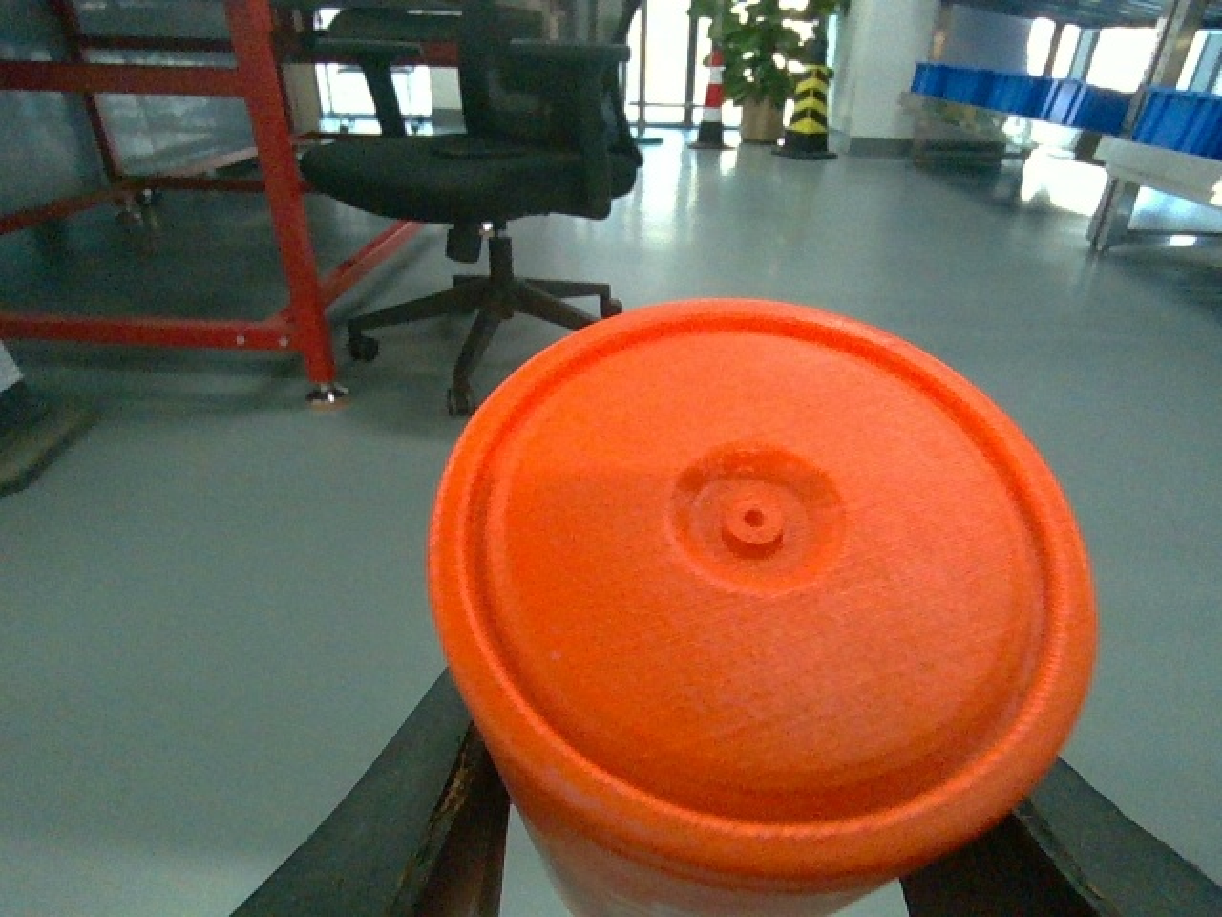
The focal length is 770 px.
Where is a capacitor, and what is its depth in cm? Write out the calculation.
Pixel: (764, 602)
Endpoints: (622, 315), (902, 876)
Apparent size = √((902 − 622)² + (876 − 315)²) = 627 px
Physical size ≈ 5.0 cm
Depth = focal length × physical size ÷ apparent size = 770 × 5.0 ÷ 627 = 6.1 cm
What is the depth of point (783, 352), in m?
0.066
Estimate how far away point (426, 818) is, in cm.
6.5
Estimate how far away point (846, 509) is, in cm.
6.2
